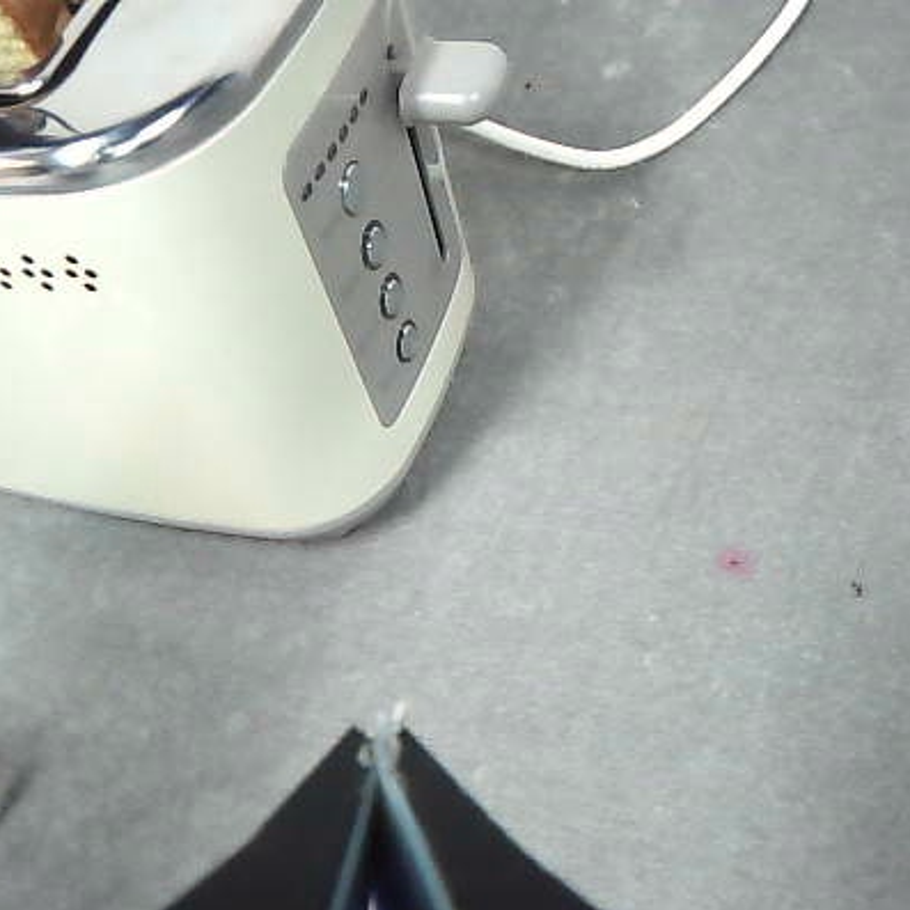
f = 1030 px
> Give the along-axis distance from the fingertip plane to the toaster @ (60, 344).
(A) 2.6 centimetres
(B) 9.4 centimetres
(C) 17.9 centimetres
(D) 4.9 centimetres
(C) 17.9 centimetres
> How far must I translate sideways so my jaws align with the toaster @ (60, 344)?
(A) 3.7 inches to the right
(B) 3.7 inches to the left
(B) 3.7 inches to the left
